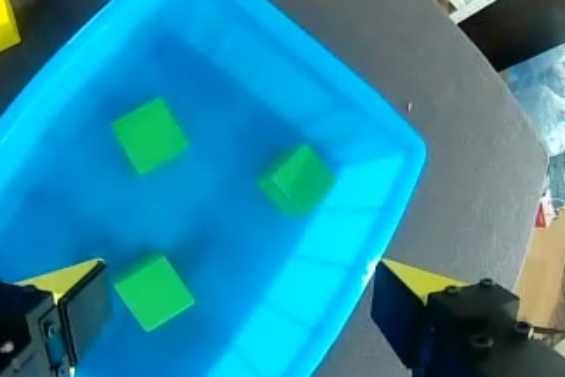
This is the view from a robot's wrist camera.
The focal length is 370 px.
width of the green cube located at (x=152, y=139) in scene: 0.029 m
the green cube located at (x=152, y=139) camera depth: 0.173 m
